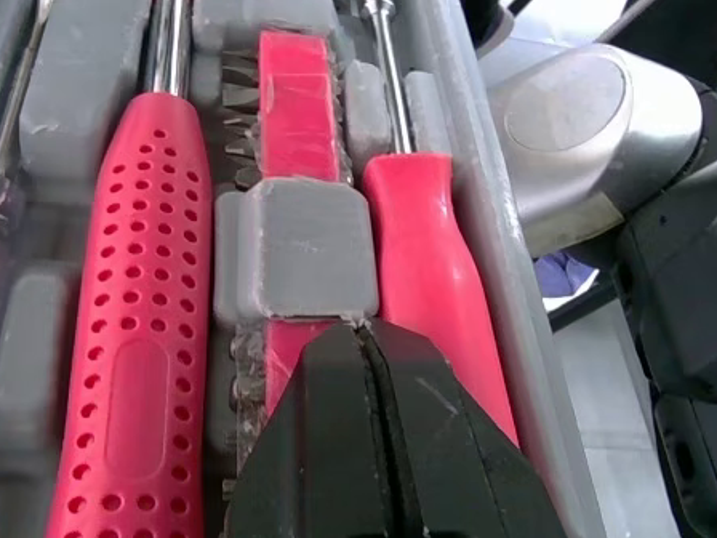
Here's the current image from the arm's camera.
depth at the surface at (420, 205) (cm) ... 12
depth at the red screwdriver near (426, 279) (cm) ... 11
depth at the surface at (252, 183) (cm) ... 12
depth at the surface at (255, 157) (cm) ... 12
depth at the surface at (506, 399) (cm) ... 10
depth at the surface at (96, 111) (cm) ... 12
